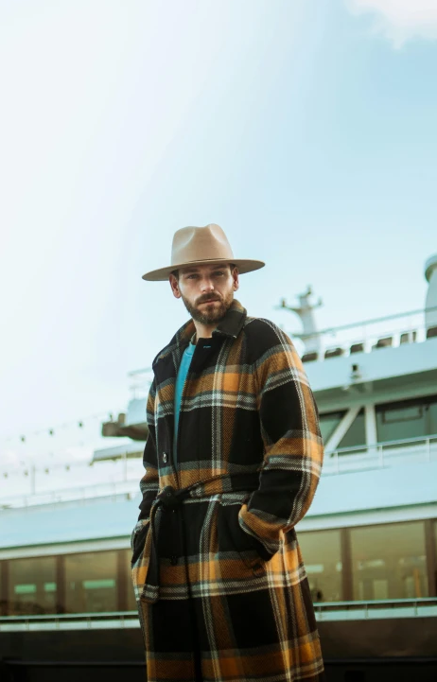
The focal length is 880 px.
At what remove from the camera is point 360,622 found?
187 inches

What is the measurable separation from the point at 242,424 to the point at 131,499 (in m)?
4.28

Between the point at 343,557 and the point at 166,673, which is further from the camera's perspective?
the point at 343,557

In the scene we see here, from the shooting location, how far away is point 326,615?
5.15m

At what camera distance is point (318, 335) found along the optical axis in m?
7.48

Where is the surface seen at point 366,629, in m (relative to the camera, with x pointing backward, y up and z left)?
(-4.69, -1.54, -0.79)

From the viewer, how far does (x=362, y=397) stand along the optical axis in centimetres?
712

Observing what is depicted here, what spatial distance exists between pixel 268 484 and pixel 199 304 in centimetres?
59

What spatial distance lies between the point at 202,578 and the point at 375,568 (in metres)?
3.36

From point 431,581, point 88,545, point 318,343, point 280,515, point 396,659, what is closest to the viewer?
point 280,515

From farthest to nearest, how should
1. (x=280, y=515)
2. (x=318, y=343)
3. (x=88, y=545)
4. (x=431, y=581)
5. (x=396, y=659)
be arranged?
(x=318, y=343) → (x=88, y=545) → (x=431, y=581) → (x=396, y=659) → (x=280, y=515)

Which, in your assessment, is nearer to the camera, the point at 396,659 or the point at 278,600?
the point at 278,600

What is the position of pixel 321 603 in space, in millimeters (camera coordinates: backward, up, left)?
(-5106, -1526, -596)

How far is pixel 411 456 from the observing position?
239 inches

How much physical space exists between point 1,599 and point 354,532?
292 cm

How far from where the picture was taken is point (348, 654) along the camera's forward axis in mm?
4599

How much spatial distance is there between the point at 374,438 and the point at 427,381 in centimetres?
61

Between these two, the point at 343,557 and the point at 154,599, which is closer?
the point at 154,599

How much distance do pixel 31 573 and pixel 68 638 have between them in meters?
1.08

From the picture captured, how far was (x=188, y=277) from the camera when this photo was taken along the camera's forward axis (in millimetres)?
2556

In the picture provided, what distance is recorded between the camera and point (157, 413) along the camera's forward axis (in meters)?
2.56

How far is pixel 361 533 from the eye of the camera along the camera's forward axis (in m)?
5.45

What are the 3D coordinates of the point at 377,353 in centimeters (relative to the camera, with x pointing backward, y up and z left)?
(-702, -10, -127)
